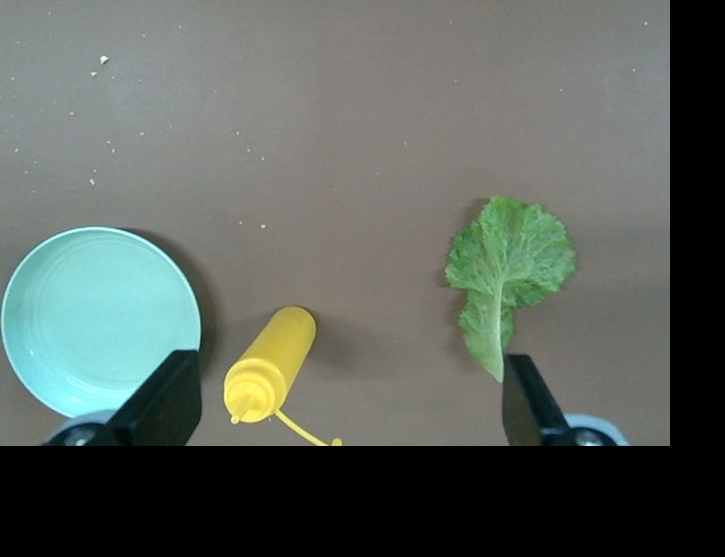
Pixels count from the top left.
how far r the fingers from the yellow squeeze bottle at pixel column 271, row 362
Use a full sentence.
The yellow squeeze bottle at pixel column 271, row 362 is located 259mm from the end effector's fingertips.

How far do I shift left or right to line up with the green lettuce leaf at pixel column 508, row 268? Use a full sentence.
The side-to-side move that centers the gripper on the green lettuce leaf at pixel column 508, row 268 is 126mm right.

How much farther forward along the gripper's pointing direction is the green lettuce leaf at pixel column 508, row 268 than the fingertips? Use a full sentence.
For the fingertips to be even with the green lettuce leaf at pixel column 508, row 268, the arm must advance 325mm.

